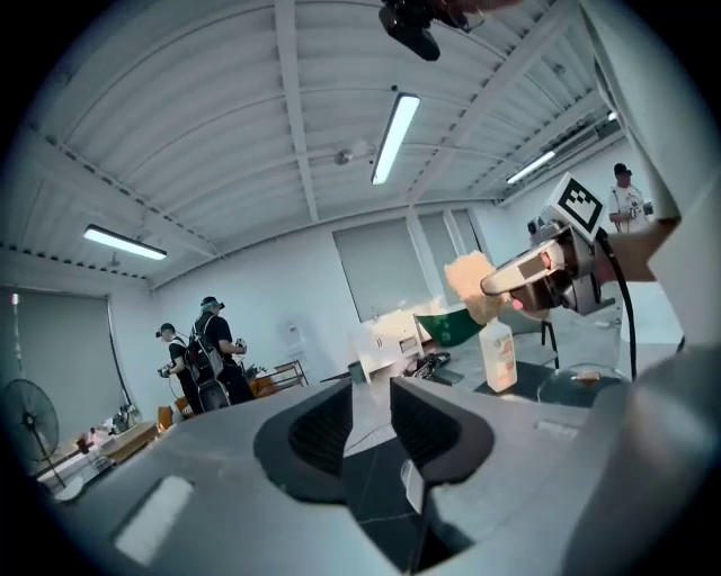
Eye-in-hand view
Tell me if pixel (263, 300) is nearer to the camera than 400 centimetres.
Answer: yep
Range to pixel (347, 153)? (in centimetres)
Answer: It's 128.5 centimetres away.
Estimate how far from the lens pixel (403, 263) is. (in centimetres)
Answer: Maybe 315.5 centimetres.
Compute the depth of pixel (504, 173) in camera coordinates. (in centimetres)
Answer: It's about 227.6 centimetres away.
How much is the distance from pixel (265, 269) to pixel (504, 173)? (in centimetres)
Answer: Roughly 471.7 centimetres in a straight line.
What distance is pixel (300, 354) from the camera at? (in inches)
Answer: 93.3 inches from the camera.
